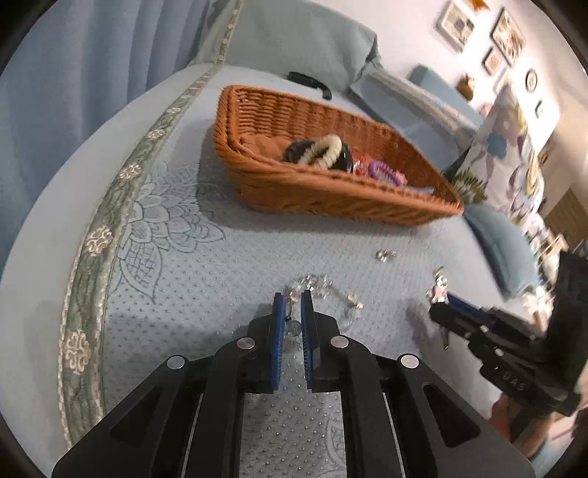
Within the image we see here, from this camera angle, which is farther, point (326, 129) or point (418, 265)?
point (326, 129)

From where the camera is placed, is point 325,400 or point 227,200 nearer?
point 325,400

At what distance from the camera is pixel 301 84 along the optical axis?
0.770 m

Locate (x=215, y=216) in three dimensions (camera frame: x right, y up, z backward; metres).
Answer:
(-0.063, 0.021, -0.172)

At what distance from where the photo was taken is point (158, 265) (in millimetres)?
131

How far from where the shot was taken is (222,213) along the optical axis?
0.575 feet

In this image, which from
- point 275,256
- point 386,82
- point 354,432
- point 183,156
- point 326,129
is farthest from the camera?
point 386,82

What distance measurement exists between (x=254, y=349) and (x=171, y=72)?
2.876 ft

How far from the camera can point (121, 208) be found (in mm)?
146

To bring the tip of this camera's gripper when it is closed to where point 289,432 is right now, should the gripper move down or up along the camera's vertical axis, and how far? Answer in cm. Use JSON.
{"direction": "down", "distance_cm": 7.2}

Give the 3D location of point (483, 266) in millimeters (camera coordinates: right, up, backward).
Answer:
(355, -45, -311)

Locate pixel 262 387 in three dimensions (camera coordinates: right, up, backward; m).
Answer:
(-0.011, -0.050, -0.066)

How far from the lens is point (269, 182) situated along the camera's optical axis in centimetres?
13.8

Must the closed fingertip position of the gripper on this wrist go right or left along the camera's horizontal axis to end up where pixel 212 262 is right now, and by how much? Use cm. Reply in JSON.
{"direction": "left", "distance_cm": 5.5}

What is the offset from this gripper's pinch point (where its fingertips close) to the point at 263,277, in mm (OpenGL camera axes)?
(-21, 11, -22)

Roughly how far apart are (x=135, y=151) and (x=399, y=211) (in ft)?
0.968

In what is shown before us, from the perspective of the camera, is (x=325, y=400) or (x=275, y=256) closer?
(x=325, y=400)

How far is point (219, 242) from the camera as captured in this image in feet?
0.517

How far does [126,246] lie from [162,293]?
0.049 metres

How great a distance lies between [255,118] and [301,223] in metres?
0.159

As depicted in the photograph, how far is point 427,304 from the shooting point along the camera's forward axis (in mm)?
190

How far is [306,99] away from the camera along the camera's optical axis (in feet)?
0.838

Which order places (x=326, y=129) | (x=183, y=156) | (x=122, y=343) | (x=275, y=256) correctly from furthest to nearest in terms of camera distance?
1. (x=326, y=129)
2. (x=183, y=156)
3. (x=275, y=256)
4. (x=122, y=343)

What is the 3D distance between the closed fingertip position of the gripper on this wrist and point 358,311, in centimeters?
5.9

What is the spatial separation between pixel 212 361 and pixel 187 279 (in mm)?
79

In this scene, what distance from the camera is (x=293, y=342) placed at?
0.427ft

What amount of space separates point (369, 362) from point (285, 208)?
142 millimetres
